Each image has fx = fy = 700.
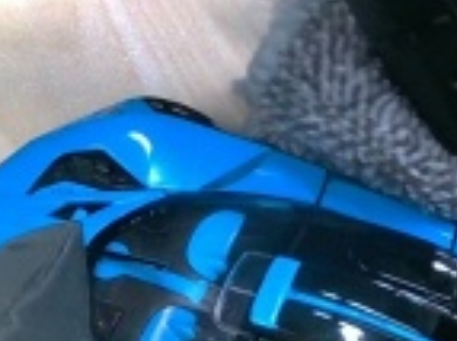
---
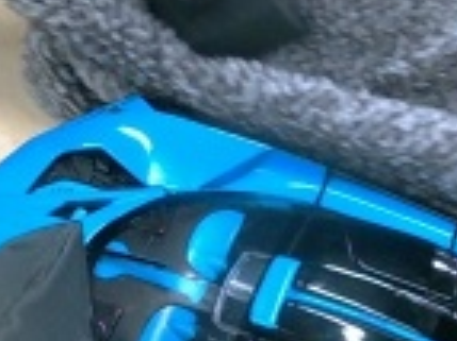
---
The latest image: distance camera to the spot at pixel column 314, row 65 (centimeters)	12.9
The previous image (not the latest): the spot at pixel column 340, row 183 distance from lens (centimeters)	12.2
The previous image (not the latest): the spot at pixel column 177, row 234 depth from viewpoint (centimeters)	11.5
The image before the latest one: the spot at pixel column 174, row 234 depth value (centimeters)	11.5
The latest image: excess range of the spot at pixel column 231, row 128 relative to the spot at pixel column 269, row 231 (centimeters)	2.8
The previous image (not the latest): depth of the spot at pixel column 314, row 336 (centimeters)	10.1
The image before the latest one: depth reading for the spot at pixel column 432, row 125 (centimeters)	11.6
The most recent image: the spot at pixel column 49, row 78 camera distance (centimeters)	14.4
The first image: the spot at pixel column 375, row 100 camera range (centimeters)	11.6
